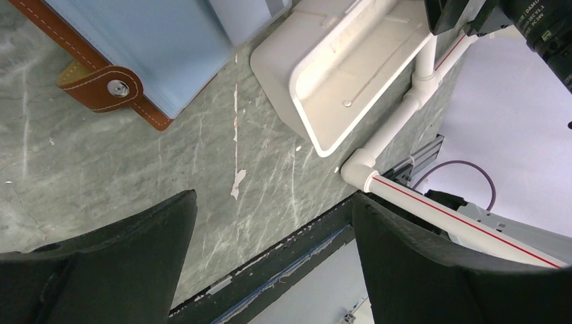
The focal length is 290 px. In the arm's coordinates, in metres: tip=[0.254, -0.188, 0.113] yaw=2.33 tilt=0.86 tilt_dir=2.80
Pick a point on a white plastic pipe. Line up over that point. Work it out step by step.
White plastic pipe: pixel (497, 244)
Spot straight below the gripper: (174, 134)
Gap right in the picture ≈ 0.242 m
Gap up in the picture ≈ -0.143 m
Picture right, in the arm's axes = (cos(yaw), sin(yaw)) = (cos(2.33), sin(2.33)) = (-0.688, 0.725)
Picture up, in the arm's axes = (-sin(yaw), cos(yaw)) = (-0.725, -0.688)
Move = gap right · picture right + gap up · picture up = 0.242 · (-0.688, 0.725) + (-0.143) · (-0.725, -0.688) = (-0.063, 0.274) m
Target = tip + move = (0.254, -0.188) + (-0.063, 0.274) = (0.191, 0.086) m
Distance to move = √((-0.063)² + 0.274²) = 0.281 m
Lined up to begin with (within 0.02 m)? 0.281 ≥ 0.02, so no
